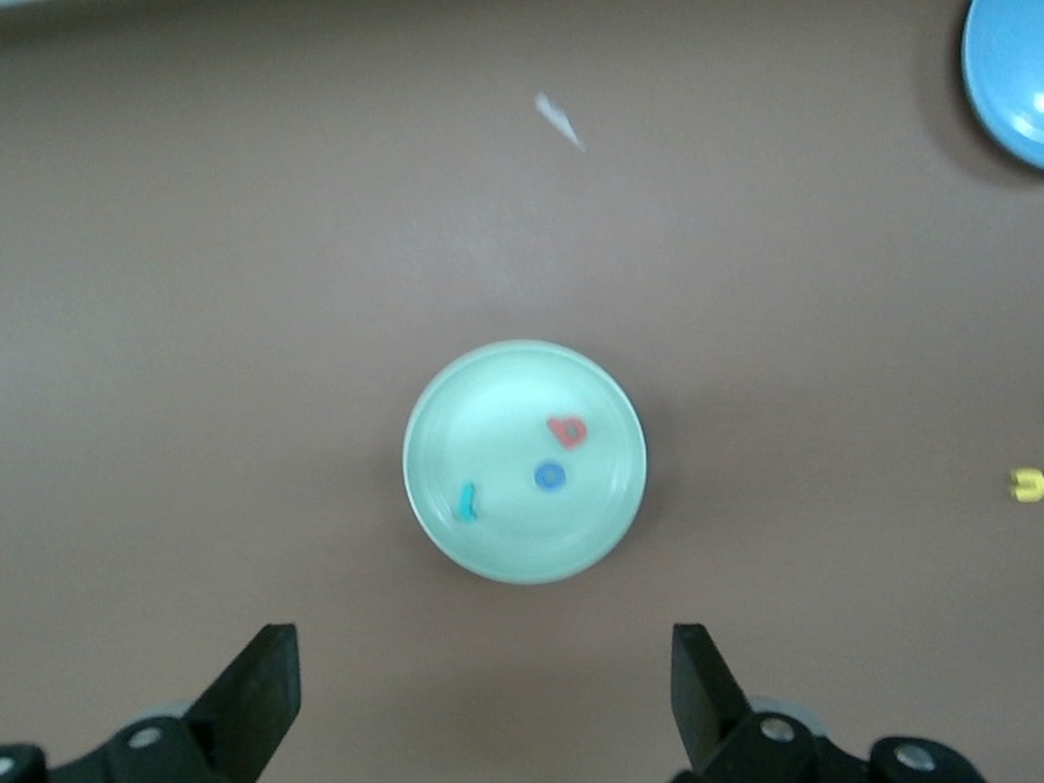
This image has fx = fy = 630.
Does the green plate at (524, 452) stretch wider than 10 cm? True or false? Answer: true
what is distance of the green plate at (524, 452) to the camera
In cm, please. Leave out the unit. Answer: 53.6
